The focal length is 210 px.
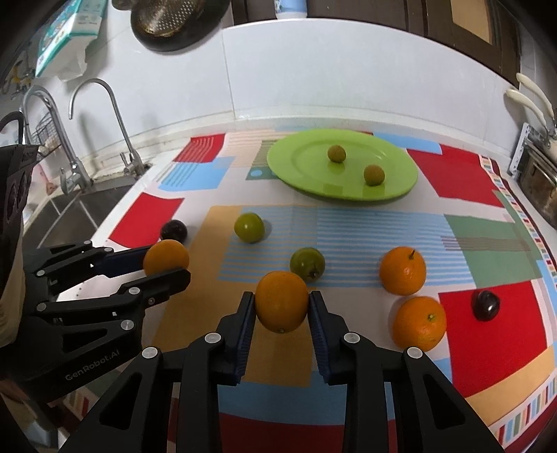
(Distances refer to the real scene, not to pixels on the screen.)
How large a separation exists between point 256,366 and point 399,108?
0.464 m

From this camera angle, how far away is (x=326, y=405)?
106 millimetres

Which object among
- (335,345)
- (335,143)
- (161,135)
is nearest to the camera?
(335,345)

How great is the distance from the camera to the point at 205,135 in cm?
39.7

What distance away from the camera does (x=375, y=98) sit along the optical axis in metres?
0.314

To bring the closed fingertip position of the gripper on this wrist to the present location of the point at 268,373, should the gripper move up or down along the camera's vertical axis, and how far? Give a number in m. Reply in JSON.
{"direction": "down", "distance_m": 0.054}

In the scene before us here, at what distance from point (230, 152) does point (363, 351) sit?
37.1 centimetres

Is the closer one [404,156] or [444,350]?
[444,350]

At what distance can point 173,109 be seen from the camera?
36.6cm

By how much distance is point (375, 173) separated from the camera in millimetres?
235

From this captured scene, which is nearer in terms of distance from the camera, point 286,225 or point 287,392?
point 287,392

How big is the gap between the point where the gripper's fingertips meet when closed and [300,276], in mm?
35

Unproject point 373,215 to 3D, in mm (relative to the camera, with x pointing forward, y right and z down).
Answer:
(219, 100, -27)

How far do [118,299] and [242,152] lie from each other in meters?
0.328

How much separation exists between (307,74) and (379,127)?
0.170 metres

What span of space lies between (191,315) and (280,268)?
8.6cm

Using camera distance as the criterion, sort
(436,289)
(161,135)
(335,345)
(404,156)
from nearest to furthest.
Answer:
(335,345), (436,289), (404,156), (161,135)

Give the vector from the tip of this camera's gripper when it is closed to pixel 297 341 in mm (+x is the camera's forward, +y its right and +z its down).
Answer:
(10, 10, 35)

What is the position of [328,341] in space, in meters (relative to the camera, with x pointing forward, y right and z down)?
(0.076, 0.018, 0.039)

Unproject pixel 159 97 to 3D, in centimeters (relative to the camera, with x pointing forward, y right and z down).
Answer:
(34.0, -27.0, -31.6)

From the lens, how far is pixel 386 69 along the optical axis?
263mm

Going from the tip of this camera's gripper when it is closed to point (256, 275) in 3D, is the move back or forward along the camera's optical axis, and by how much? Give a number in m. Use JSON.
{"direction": "forward", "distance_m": 0.051}

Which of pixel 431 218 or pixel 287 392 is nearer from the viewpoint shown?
pixel 287 392

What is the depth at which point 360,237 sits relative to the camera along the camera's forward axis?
0.200 m

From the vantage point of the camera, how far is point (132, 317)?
0.270ft

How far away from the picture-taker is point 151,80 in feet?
1.000

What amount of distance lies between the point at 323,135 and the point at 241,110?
174 millimetres
